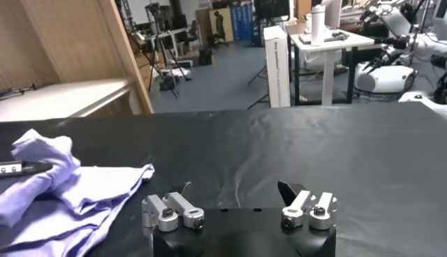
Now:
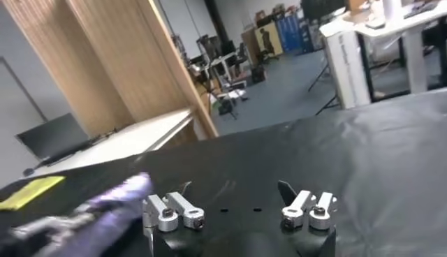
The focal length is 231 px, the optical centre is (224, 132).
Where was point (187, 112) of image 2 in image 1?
[124, 82]
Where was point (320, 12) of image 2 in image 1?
[268, 14]
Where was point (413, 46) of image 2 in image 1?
[328, 65]
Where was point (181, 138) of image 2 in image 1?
[114, 109]
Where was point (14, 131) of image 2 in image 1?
out of view
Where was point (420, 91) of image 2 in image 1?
[328, 103]
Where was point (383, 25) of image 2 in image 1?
[310, 42]
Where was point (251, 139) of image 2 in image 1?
[178, 121]
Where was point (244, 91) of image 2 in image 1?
[188, 71]
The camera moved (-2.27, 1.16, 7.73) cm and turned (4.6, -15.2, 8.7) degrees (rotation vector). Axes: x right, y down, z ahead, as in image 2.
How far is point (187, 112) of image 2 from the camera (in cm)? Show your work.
Same point in image 1: (124, 82)
Lens distortion: small
Without the rotation = (124, 82) rotated by (-4.6, 15.2, -8.7) degrees = (187, 114)
Parallax in y = 114 - 112 = 2 px, too small to triangulate
Depth by eye ≈ 131.4 cm
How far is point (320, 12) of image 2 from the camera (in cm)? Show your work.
Same point in image 1: (268, 14)
Lens distortion: small
Without the rotation = (268, 14) rotated by (-4.6, 15.2, -8.7) degrees = (315, 18)
Parallax in y = 18 - 12 = 6 px, too small to triangulate
Depth by eye ≈ 184.9 cm
